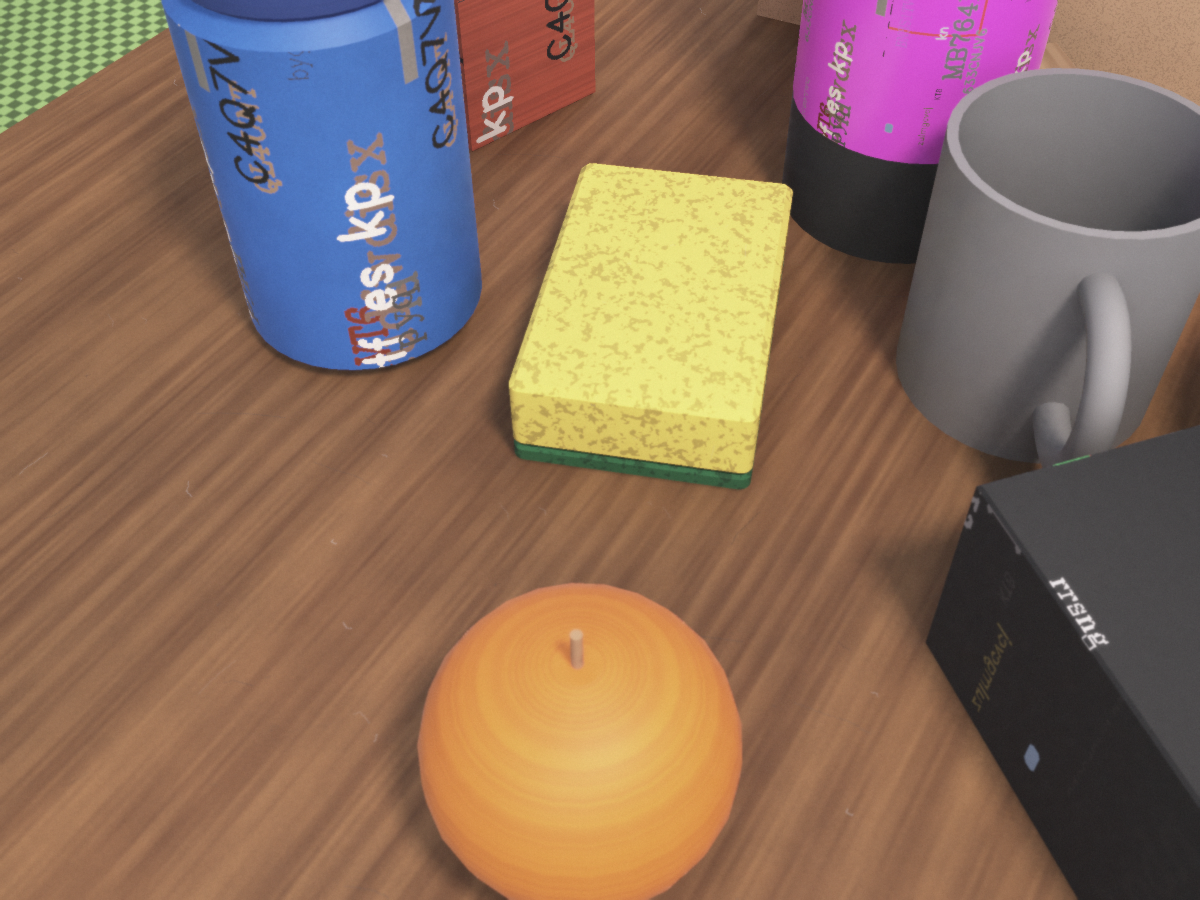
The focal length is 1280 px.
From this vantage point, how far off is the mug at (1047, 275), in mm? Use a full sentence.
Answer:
From the lens, the mug at (1047, 275) is about 320 millimeters away.
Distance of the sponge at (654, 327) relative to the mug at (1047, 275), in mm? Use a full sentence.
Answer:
The mug at (1047, 275) and the sponge at (654, 327) are 106 millimeters apart.
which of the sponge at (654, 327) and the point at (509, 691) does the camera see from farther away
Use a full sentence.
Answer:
Of the pair the sponge at (654, 327) and the point at (509, 691), the one farther out is the sponge at (654, 327).
